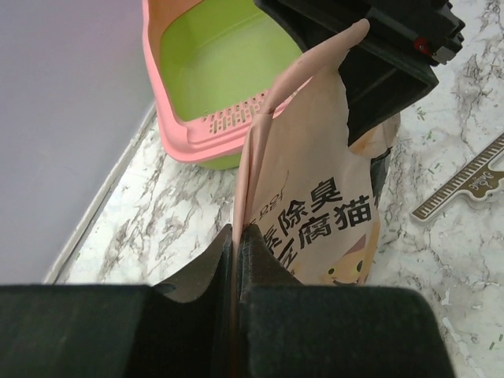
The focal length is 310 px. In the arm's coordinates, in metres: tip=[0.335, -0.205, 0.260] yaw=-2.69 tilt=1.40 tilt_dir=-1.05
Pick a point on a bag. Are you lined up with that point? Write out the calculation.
Bag: pixel (303, 188)
Spot straight below the gripper: (329, 307)
Error right in the image ≈ 0.027 m (measured in the arm's xy plane; from this camera angle, the point appears left of the landing spot)
Error up in the image ≈ 0.033 m
Image right, in the arm's axes = (cos(yaw), sin(yaw)) = (cos(-2.69), sin(-2.69)) = (-0.900, -0.436)
Image up, in the arm's axes = (-sin(yaw), cos(yaw)) = (0.436, -0.900)
Move = error right × image right + error up × image up = 0.027 × (-0.900, -0.436) + 0.033 × (0.436, -0.900) = (-0.010, -0.041) m
New position = tip + move = (0.335, -0.205) + (-0.010, -0.041) = (0.325, -0.246) m
Length of the move = √((-0.010)² + (-0.041)²) = 0.042 m
Lined up (within 0.02 m)? 0.042 ≥ 0.02, so no
